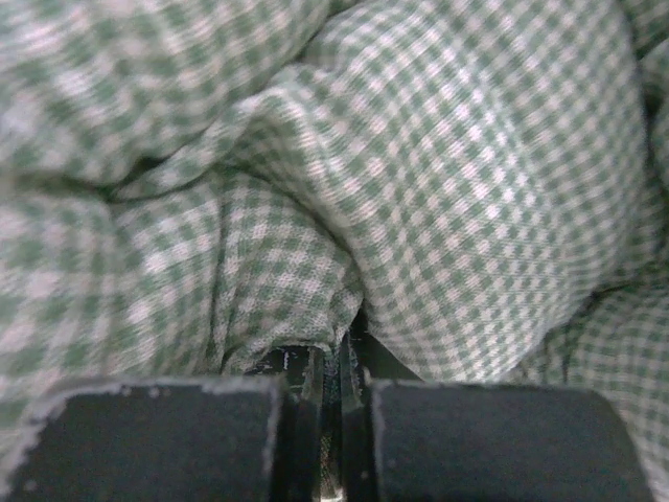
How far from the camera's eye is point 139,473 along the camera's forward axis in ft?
0.098

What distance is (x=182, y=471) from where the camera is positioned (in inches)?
1.19

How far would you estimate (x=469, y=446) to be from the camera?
0.031m

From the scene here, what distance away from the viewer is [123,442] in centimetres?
3.1

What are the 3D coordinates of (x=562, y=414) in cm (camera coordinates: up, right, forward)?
(-1.3, 1.8, 3.3)

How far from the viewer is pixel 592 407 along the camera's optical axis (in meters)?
0.033

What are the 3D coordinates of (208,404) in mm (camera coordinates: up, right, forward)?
(-12, -11, 34)

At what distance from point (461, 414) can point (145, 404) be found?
0.084 feet

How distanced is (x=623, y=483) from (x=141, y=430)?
3.6 centimetres

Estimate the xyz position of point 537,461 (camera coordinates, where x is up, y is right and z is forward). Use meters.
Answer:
(-0.016, 0.015, 0.030)

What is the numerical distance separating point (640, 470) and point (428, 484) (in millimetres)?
16

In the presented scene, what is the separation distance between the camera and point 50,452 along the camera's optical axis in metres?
0.031

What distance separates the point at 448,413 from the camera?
0.108 ft

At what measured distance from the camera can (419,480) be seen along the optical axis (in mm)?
30

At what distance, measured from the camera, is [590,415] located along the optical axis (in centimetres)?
3.3
